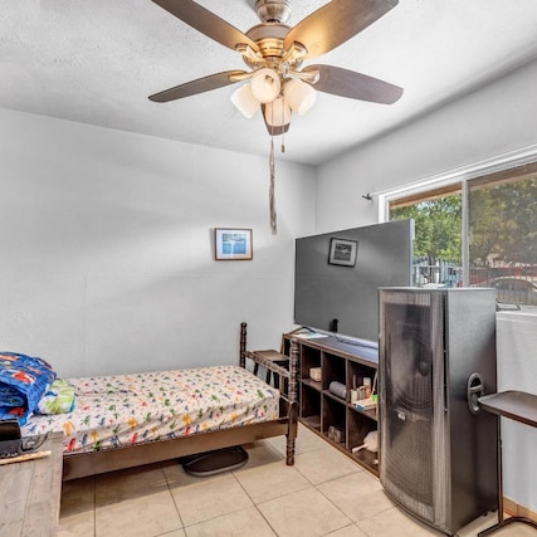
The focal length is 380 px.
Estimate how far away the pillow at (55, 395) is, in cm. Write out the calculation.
Edges: (39, 401), (75, 401)
Physical size: about 20.9 cm
Size in pixels = 75 - 39 = 36 px
Distance = focal length * physical size / size in pixels = 380 * 20.9 / 36 = 220.6 cm
